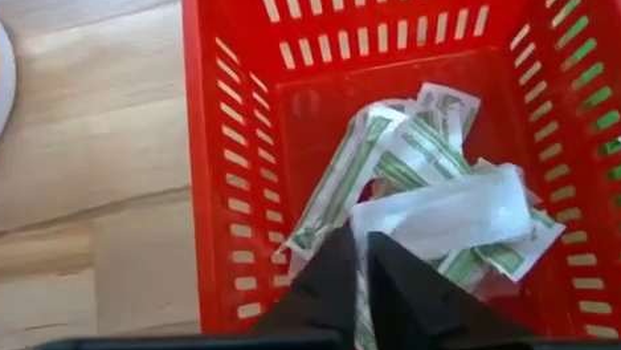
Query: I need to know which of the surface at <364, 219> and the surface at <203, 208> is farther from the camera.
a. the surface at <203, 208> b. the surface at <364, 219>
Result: b
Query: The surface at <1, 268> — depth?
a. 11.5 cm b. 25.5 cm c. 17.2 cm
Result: c
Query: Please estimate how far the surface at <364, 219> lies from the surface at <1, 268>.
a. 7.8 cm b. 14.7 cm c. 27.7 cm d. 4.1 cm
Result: b
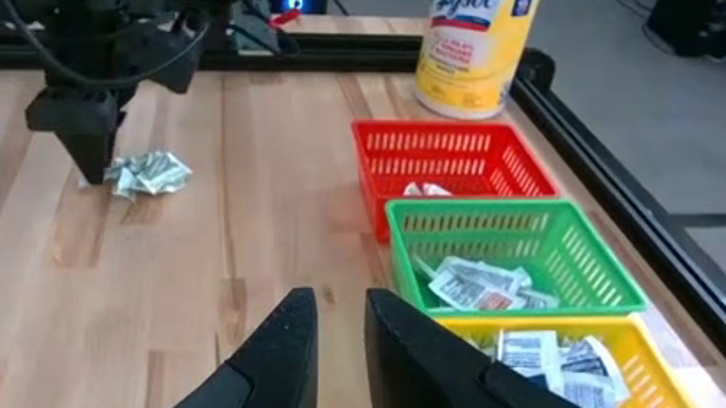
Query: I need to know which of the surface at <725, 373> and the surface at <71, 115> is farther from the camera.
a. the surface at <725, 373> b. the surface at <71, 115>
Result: a
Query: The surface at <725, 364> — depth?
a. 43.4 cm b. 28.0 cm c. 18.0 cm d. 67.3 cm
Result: a
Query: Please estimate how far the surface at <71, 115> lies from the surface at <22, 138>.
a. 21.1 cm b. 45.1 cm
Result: a
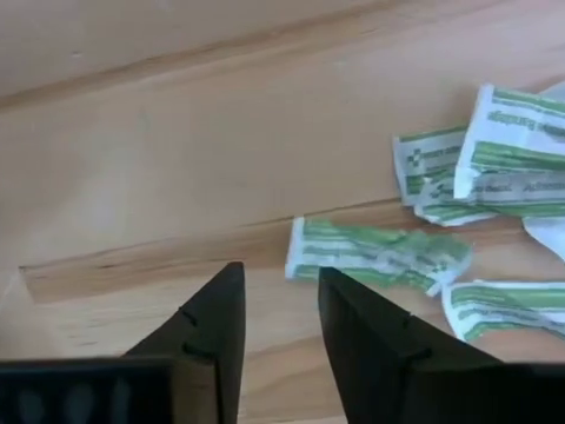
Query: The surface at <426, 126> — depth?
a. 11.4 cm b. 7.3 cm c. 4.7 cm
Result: a
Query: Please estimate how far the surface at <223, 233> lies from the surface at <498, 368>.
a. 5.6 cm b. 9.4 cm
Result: b
